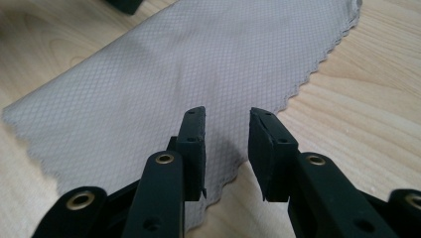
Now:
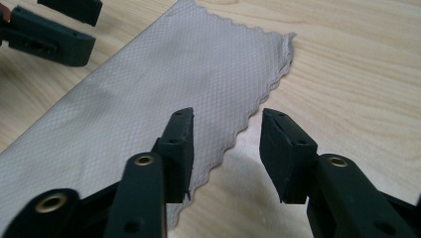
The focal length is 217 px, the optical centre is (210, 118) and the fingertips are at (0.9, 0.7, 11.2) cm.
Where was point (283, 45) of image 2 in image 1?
[353, 3]
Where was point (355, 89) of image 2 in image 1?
[414, 48]
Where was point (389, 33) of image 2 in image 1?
out of view
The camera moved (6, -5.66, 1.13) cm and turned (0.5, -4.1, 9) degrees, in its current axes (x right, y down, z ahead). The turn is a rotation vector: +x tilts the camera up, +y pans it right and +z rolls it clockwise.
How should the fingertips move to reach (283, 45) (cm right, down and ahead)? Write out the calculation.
In image 1: (353, 3)
Lens distortion: small
Without the rotation = (353, 3) rotated by (-0.5, 4.1, -9) degrees = (355, -23)
Parallax in x = 355 - 283 = 72 px
Pixels from centre = 355 - 210 = 145 px
Depth = (focal length · move right - pixels from centre · move ahead) / parallax = (217 · 6 - 145 · 1.13) / 72 = (1302 - 163.85) / 72 = 1138.15 / 72 = 15.8 cm
Right of the camera = (x - centre x) · depth / focal length = (283 - 210) · 15.8 / 217 = 5.3 cm
Down from the camera = (y - centre y) · depth / focal length = (45 - 118) · 15.8 / 217 = -5.3 cm
From the fingertips = (right, down, depth) - fingertips = (5.3, -5.3, 15.8) - (0.9, 0.7, 11.2) = (4.4, -6.0, 4.6) cm
Is that point where the fingertips would close? no
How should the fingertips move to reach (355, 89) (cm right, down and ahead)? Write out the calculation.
In image 1: (414, 48)
Lens distortion: small
Without the rotation = (414, 48) rotated by (-0.5, 4.1, -9) degrees = (430, 11)
Parallax in y = 11 - 89 = -78 px
Pixels from centre = 11 - 118 = -107 px
Depth = (focal length · move down - pixels from centre · move ahead) / parallax = (217 · (-5.66) - (-107) · 1.13) / (-78) = (-1228.22 - (-120.91)) / (-78) = -1107.31 / (-78) = 14.2 cm
Right of the camera ≈ 9.7 cm
Down from the camera ≈ -1.9 cm
From the fingertips = (right, down, depth) - fingertips = (9.7, -1.9, 14.2) - (0.9, 0.7, 11.2) = (8.8, -2.6, 3.0) cm
Is that point where the fingertips would close? no
